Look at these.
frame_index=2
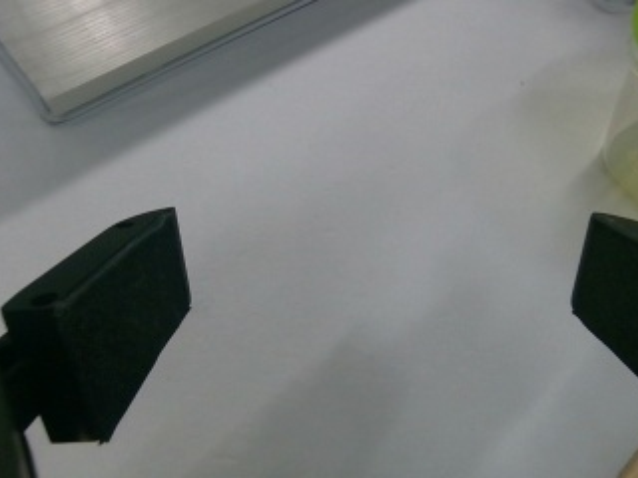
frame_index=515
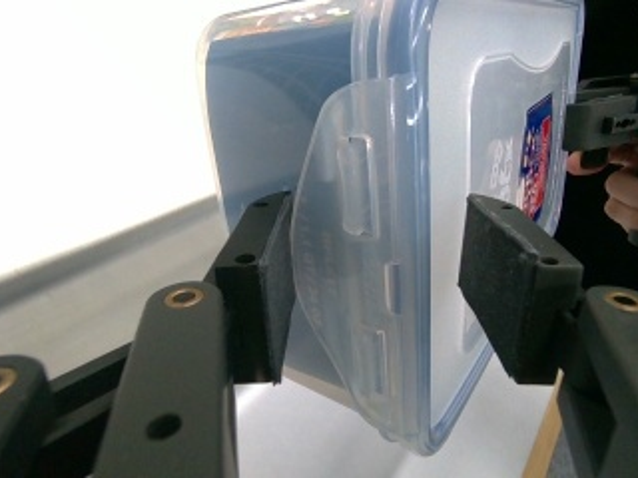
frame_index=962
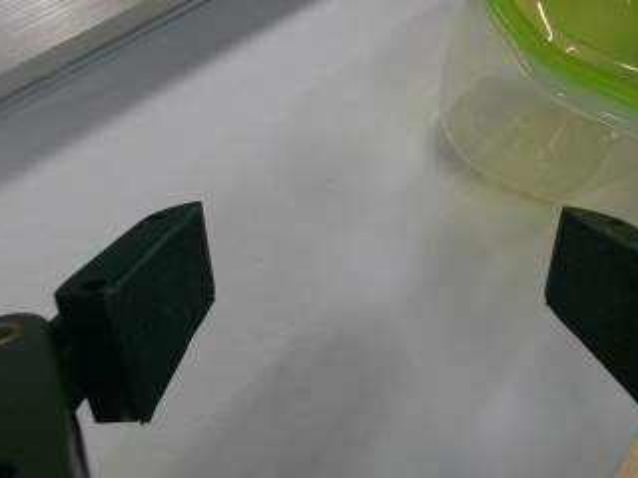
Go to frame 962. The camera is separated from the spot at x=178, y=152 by 0.186 m.
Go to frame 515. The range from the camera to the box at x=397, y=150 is 0.097 m.
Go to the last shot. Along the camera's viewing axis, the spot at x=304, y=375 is 0.135 m out.
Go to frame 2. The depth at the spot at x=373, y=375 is 0.140 m.
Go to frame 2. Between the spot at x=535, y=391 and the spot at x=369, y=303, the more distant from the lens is the spot at x=369, y=303.
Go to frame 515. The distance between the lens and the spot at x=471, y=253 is 0.108 m.
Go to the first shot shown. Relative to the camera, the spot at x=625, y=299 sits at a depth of 0.078 m.
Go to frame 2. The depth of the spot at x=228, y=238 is 0.177 m.
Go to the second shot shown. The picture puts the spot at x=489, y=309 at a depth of 0.095 m.
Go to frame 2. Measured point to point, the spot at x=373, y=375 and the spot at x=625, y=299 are 0.081 m apart.
